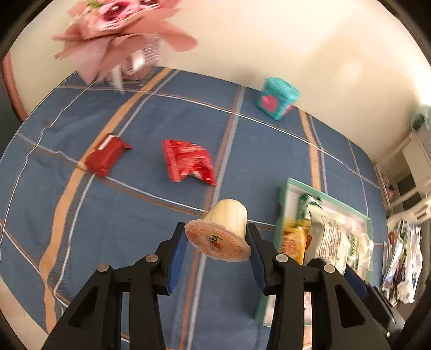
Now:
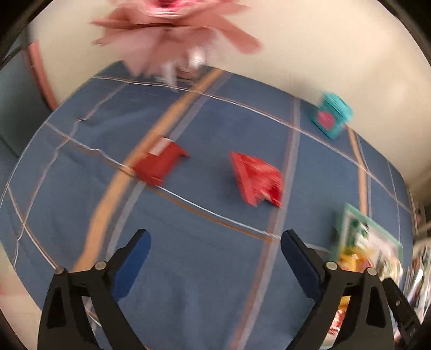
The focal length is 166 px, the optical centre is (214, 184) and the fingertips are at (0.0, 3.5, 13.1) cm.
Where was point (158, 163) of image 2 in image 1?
[103, 156]
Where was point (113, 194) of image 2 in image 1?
[72, 188]
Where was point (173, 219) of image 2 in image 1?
[117, 203]
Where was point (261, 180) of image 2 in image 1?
[187, 160]
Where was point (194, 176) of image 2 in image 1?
[135, 165]
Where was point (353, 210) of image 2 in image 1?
[300, 184]
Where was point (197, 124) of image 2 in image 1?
[139, 120]
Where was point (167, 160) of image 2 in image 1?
[110, 153]
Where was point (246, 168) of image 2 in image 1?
[174, 151]
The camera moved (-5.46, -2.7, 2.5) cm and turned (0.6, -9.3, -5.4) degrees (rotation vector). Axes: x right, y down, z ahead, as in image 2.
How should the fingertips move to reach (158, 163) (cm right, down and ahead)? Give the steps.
In image 1: (103, 156)
Lens distortion: too large to triangulate
Depth by eye ≈ 21.5 cm
Right of the camera ≈ -7.7 cm
Down from the camera ≈ -2.9 cm
From the fingertips = (right, down, depth) - fingertips = (-7.7, -2.9, 21.5) - (0.0, 3.5, 13.1) = (-7.7, -6.4, 8.4) cm
If I closed now, would that point be between the fingertips? no
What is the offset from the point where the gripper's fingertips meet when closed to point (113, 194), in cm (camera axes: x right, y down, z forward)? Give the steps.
In image 1: (72, 188)
Lens distortion: too large to triangulate
Depth by eye ≈ 21.0 cm
Right of the camera ≈ -14.8 cm
Down from the camera ≈ 1.4 cm
From the fingertips = (right, down, depth) - fingertips = (-14.8, 1.4, 21.0) - (0.0, 3.5, 13.1) = (-14.8, -2.1, 7.9) cm
If I closed now, would that point be between the fingertips? no
